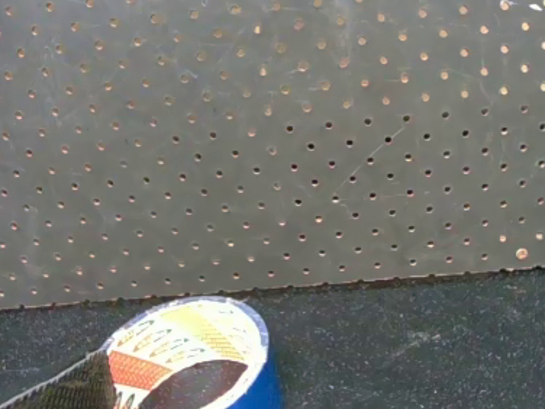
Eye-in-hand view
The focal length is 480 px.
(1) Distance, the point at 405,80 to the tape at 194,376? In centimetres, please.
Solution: 22.6
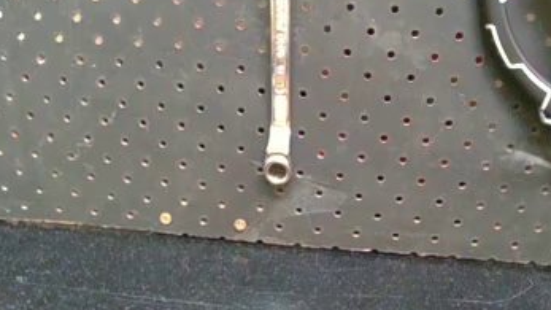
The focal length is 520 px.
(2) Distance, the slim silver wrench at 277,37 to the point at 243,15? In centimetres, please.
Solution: 2.6
